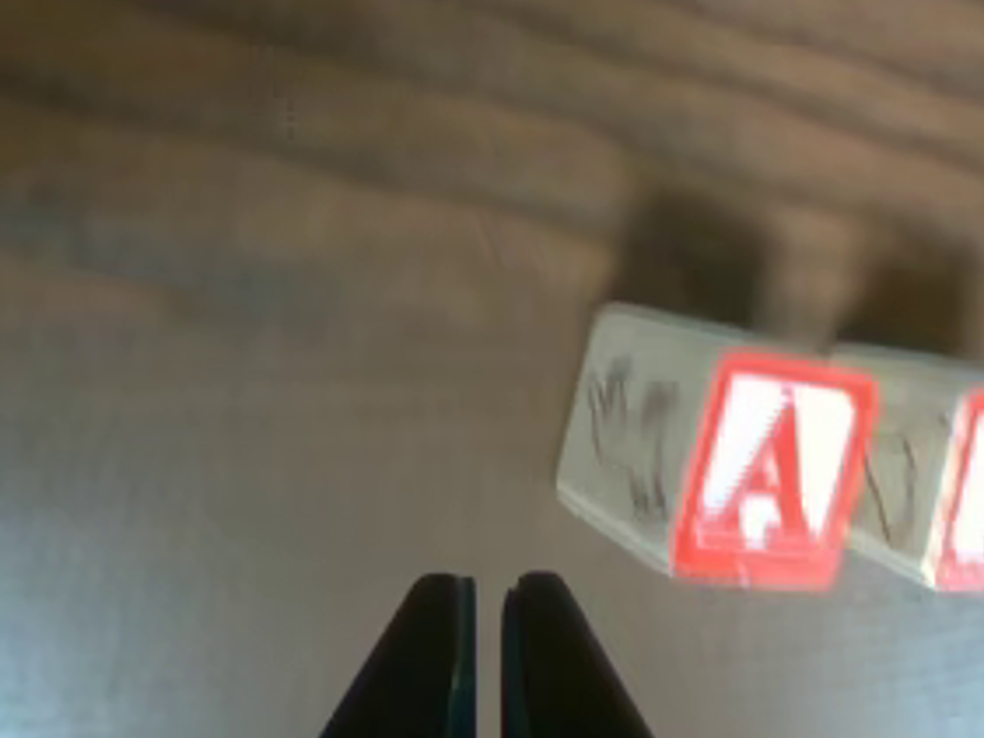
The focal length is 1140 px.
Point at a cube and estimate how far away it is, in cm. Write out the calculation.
Pixel: (719, 424)
Opposite edges: (572, 420), (854, 490)
Size in pixels = √((854 − 572)² + (490 − 420)²) = 291 px
Actual size ≈ 4.1 cm
Distance from the camera = focal length × actual size ÷ size in pixels = 1140 × 4.1 ÷ 291 = 16.1 cm
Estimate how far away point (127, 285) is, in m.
0.142
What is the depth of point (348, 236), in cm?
15.4
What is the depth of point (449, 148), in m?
0.159
